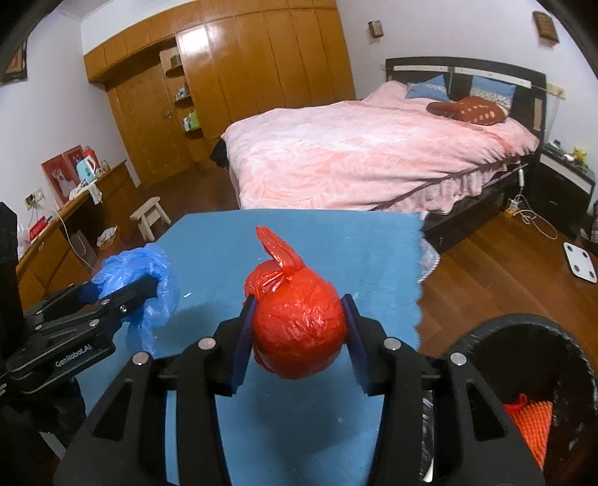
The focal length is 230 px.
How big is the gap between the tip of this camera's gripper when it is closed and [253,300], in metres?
0.032

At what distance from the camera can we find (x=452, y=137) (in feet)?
2.313

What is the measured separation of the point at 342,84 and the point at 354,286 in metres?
3.491

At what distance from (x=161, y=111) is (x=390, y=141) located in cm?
339.4

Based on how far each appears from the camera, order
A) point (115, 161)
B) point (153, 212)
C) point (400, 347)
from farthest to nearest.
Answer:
point (115, 161) > point (153, 212) > point (400, 347)

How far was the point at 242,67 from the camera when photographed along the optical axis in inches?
86.27

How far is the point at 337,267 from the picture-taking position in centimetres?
33.2

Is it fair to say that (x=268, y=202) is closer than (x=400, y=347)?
No

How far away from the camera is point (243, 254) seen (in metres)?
0.400

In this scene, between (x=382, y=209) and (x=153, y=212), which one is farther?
(x=153, y=212)

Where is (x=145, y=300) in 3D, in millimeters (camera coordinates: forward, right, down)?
(130, -107, 38)

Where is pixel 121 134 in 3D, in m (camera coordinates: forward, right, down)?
(2.397, -2.746, -1.713)

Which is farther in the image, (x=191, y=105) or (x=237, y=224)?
(x=191, y=105)

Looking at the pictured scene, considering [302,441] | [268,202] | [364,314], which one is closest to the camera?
[302,441]

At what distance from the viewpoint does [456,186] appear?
735 mm

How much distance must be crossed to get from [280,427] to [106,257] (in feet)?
5.043

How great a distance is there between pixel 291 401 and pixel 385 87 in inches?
102.55

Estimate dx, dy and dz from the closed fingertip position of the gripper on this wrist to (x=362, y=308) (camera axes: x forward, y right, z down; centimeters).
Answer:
(14.0, 7.7, 4.2)

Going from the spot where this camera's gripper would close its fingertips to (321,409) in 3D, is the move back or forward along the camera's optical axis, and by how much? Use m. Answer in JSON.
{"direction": "forward", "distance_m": 0.055}

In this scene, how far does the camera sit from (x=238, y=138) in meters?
1.074

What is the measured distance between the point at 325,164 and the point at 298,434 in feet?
2.058

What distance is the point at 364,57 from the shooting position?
2.237 metres

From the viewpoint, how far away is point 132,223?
5.312 ft

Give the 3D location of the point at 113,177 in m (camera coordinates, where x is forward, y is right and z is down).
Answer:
(1.441, -1.629, -0.592)

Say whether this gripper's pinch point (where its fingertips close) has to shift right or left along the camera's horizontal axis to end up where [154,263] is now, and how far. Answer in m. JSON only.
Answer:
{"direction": "left", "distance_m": 0.111}

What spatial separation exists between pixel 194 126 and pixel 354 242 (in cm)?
303.8

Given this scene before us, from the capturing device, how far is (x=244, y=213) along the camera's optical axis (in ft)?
1.691
